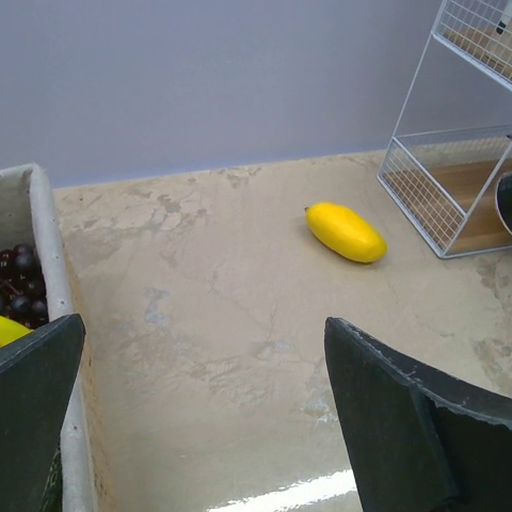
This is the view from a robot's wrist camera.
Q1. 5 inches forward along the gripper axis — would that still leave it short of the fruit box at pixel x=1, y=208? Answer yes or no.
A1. yes

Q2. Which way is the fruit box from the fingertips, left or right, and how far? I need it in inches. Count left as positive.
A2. 8.7

